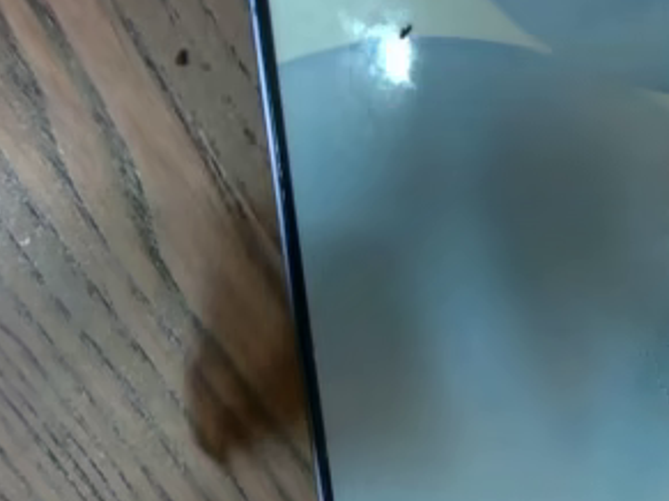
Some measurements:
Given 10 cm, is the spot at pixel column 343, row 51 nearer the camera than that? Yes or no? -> yes
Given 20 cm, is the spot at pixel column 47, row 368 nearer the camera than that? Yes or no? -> yes
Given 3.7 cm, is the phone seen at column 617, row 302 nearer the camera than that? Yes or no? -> no
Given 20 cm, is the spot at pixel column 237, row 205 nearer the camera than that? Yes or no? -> yes
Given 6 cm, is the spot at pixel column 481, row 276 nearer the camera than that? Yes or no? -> no
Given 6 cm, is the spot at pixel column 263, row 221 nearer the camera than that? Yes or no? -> no
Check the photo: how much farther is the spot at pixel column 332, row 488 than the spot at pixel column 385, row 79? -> 2.0 cm
